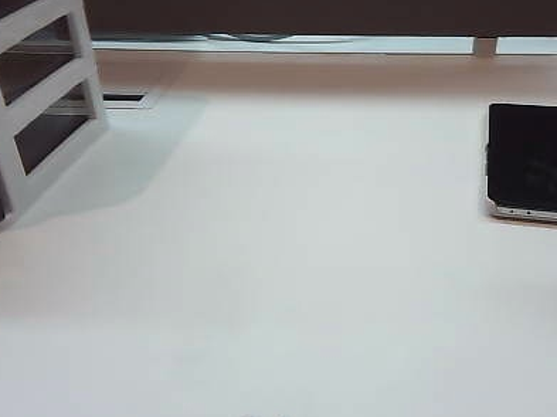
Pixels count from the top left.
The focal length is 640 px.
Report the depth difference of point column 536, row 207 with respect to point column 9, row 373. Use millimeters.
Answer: ~77 millimetres
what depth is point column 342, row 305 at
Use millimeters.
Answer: ~337 millimetres
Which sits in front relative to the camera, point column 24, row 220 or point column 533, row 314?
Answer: point column 533, row 314
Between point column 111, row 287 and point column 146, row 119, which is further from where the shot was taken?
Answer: point column 146, row 119
